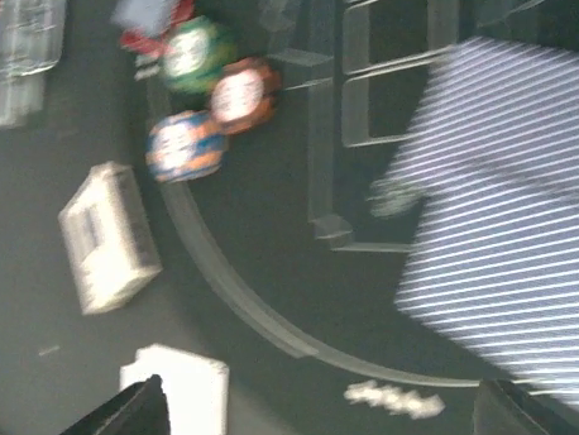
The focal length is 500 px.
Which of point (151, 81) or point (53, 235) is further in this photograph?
point (53, 235)

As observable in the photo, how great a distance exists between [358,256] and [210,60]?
14.8cm

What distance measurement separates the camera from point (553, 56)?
0.181m

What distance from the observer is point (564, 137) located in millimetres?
175

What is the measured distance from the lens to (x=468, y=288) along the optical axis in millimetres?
195

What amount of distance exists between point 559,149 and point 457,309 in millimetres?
73

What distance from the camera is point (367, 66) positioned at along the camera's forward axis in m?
0.236

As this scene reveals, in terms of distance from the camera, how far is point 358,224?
9.32 inches

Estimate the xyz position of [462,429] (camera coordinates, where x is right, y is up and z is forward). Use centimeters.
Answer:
(7.2, -8.8, 19.9)

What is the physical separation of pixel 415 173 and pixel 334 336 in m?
0.089

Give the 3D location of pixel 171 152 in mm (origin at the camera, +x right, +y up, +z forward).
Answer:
(-73, 40, 309)

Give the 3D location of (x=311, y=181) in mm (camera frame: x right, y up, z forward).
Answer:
(12, 18, 257)

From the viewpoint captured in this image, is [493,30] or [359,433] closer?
[493,30]

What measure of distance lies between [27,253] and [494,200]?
46.7 centimetres

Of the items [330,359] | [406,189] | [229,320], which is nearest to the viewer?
[406,189]

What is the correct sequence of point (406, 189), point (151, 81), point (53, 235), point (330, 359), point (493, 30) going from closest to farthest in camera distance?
1. point (493, 30)
2. point (406, 189)
3. point (330, 359)
4. point (151, 81)
5. point (53, 235)

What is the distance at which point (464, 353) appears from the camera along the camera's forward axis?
19.9 centimetres

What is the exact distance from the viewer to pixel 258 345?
0.279m

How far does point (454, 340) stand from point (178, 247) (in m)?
0.195

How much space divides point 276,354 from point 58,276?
10.80 inches

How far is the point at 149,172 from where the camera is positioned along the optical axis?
35.8 centimetres

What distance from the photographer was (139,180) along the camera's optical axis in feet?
1.202

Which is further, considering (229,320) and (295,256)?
(229,320)
